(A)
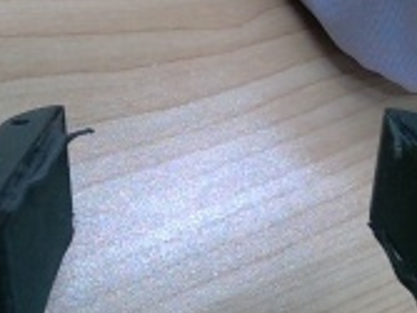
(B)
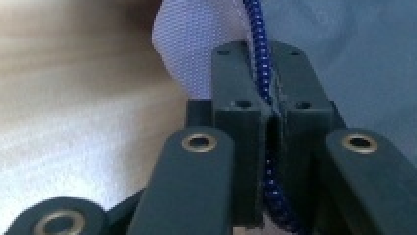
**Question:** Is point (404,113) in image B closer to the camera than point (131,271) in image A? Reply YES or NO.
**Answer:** NO

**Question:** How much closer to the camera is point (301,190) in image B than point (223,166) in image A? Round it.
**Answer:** 5 centimetres

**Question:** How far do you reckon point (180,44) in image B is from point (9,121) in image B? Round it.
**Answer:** 8 centimetres

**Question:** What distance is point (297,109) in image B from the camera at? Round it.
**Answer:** 8 centimetres

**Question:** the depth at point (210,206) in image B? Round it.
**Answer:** 6 centimetres

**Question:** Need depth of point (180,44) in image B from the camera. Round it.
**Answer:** 13 centimetres

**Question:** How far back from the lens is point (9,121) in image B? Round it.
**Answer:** 16 centimetres

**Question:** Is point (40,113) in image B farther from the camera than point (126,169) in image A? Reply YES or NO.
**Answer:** YES

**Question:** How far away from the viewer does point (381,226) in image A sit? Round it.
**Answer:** 10 centimetres

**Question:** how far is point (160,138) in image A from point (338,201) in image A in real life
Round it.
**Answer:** 5 centimetres

